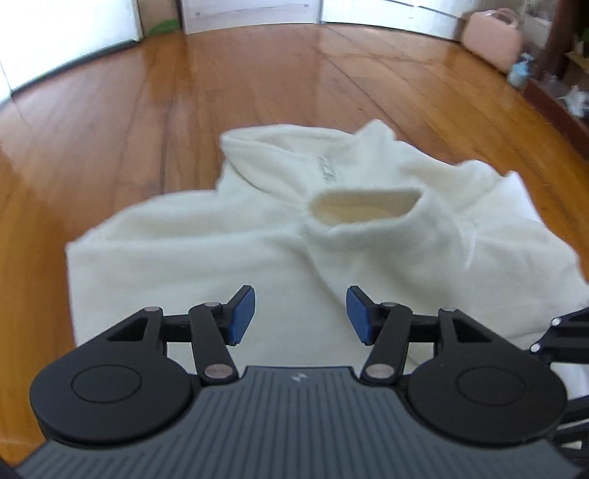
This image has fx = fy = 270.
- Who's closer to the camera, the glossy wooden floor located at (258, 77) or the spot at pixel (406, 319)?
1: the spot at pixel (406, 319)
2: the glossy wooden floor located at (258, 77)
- 1
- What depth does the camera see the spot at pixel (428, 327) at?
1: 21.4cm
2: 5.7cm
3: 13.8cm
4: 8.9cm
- 4
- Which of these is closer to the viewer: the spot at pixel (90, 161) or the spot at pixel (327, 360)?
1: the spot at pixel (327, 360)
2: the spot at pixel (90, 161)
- 1
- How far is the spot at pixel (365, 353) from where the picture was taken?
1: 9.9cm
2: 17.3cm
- 2
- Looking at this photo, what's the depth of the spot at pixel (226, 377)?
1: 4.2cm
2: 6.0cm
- 2
